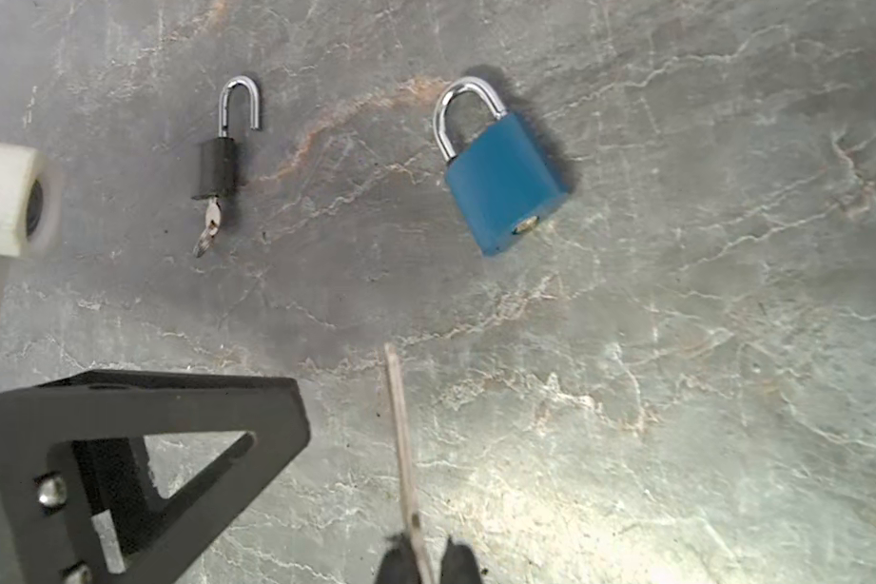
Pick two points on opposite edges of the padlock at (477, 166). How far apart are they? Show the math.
Actual span ≈ 3.6 cm
Opposite edges: (448, 184), (532, 133)
Apparent span = sqrt((532 - 448)^2 + (184 - 133)^2) = 98 px
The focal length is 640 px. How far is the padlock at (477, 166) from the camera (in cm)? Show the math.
Distance = focal length * actual span / apparent span = 640 * 3.6 / 98 = 23.5 cm
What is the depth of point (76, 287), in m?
0.460
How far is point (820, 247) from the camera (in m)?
0.179
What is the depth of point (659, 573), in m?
0.200
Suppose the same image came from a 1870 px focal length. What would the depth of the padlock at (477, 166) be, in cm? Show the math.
Distance = focal length * actual span / apparent span = 1870 * 3.6 / 98 = 68.7 cm
